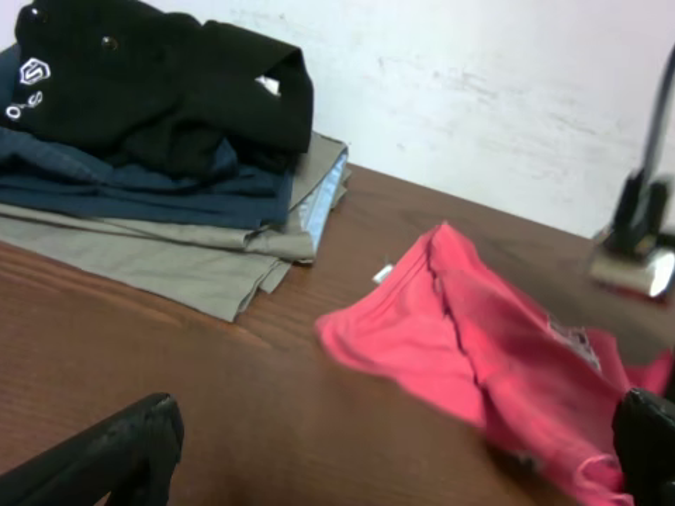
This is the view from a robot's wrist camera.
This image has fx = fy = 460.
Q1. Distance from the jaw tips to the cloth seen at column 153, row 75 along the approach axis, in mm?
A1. 317mm

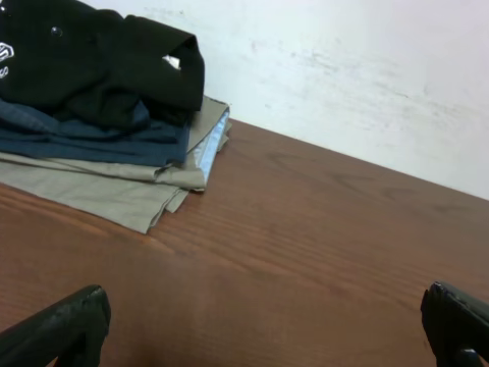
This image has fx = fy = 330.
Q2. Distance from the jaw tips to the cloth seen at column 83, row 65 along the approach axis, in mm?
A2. 299mm

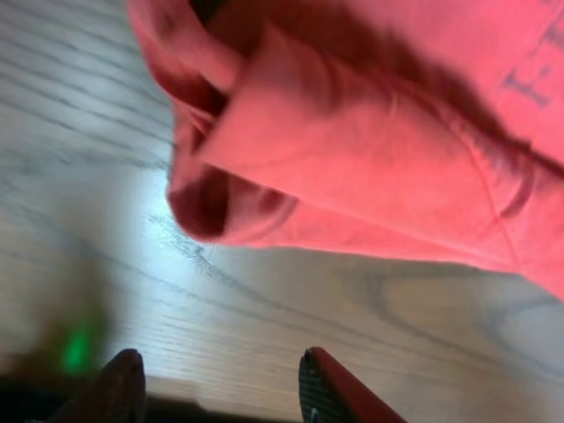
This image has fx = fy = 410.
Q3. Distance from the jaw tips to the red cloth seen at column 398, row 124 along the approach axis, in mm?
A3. 73mm

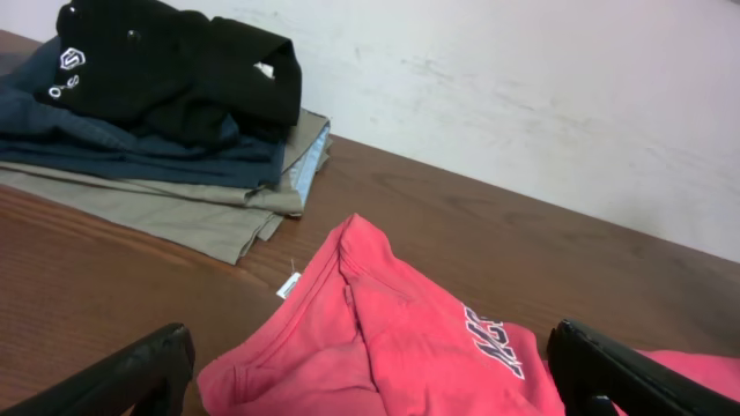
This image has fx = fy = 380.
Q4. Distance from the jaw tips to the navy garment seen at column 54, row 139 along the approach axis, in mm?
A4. 236mm

